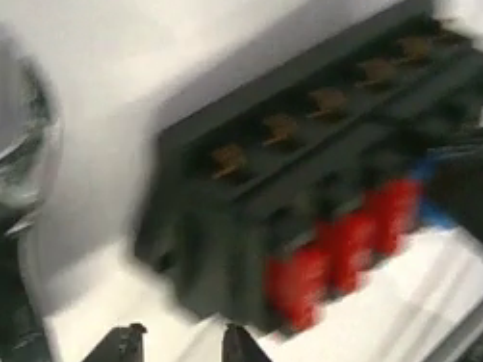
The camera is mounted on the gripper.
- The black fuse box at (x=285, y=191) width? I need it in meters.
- roughly 0.050 meters
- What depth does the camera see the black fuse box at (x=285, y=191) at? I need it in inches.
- roughly 5.9 inches
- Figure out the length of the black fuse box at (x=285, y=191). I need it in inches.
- roughly 3.8 inches
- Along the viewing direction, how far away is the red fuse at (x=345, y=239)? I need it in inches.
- roughly 6.2 inches
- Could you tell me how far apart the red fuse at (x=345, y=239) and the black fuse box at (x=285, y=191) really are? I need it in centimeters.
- roughly 1.9 centimeters
